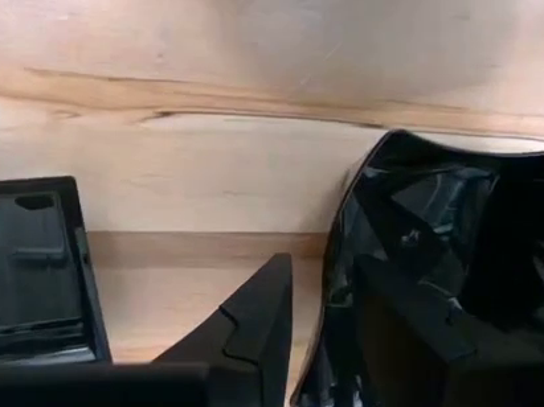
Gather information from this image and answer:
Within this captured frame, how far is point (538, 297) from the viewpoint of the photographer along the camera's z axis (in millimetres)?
134

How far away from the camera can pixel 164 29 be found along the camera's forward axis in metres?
0.10

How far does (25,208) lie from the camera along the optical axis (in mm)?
108

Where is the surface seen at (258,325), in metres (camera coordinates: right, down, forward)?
(-0.002, 0.019, 0.068)

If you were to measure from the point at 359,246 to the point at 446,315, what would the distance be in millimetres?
63

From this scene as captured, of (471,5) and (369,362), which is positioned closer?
(369,362)

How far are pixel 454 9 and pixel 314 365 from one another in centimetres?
11.1

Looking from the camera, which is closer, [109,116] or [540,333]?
[109,116]

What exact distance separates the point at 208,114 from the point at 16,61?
1.80 inches

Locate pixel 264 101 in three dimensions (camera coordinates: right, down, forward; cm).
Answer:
(-0.2, -2.8, 11.6)

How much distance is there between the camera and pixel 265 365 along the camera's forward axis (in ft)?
0.20

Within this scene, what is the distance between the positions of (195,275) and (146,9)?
0.253 ft

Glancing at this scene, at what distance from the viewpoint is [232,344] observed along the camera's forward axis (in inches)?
2.44

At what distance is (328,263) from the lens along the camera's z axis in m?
0.14

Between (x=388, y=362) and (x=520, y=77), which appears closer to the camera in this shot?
(x=388, y=362)

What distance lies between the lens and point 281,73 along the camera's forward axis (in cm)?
11.3

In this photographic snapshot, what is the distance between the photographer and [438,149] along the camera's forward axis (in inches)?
5.12
